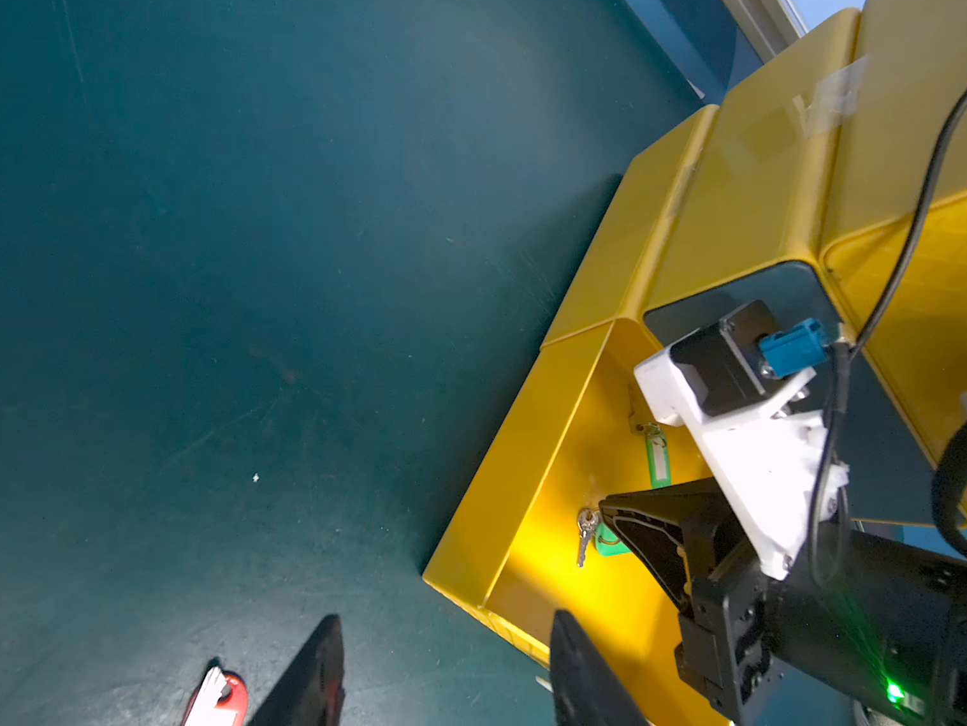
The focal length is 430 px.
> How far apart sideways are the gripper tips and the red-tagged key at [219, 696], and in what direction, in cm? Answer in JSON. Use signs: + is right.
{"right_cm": -9.0}
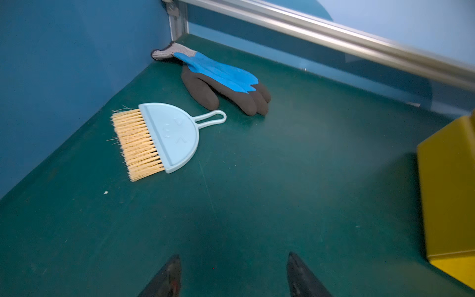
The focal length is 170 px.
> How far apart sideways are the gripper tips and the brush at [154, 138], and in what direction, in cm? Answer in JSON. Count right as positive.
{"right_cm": -10.7}
